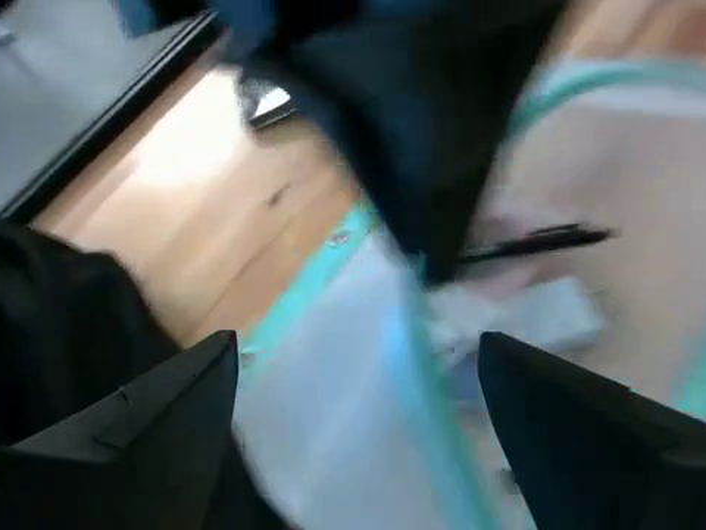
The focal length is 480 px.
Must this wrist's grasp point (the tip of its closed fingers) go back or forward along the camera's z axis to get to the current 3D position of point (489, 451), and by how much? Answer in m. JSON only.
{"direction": "forward", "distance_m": 0.151}

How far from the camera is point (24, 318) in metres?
0.28

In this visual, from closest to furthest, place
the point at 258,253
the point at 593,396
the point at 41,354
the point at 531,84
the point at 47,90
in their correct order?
the point at 593,396, the point at 531,84, the point at 41,354, the point at 258,253, the point at 47,90

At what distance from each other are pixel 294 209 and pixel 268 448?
17.6 centimetres

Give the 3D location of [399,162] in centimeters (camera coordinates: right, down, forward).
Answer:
(1.0, -2.4, 11.1)

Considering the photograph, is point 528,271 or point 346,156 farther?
point 528,271

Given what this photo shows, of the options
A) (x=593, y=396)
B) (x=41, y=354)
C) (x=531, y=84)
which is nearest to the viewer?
(x=593, y=396)

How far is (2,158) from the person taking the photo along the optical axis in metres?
2.10

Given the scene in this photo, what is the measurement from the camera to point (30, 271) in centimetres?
29.5

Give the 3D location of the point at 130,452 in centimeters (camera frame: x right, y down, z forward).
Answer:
(-2.7, 2.2, 5.5)

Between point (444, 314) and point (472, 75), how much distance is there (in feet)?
0.71

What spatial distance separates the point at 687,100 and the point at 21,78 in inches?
117.55

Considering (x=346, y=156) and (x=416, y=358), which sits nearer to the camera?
(x=346, y=156)

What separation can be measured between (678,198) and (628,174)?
0.105ft

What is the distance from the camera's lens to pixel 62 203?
43.6 cm

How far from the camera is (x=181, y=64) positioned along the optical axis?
1.580 feet

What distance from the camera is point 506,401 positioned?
0.10 m

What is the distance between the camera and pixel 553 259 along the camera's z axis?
0.31 metres

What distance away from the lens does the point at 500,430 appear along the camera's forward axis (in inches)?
3.90

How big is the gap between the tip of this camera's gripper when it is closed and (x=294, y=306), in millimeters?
225

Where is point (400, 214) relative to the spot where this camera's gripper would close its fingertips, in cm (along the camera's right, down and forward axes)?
(1.0, -3.3, 1.3)

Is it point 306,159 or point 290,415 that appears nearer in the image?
point 290,415

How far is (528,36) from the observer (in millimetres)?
102

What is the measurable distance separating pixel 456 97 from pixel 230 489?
0.22 m

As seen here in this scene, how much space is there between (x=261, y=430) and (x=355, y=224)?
157 mm

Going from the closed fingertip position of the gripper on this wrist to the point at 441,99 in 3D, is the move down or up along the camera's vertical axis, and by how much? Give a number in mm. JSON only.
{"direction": "up", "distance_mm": 54}

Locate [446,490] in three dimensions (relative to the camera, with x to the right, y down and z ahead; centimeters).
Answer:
(4.9, 12.1, 25.7)
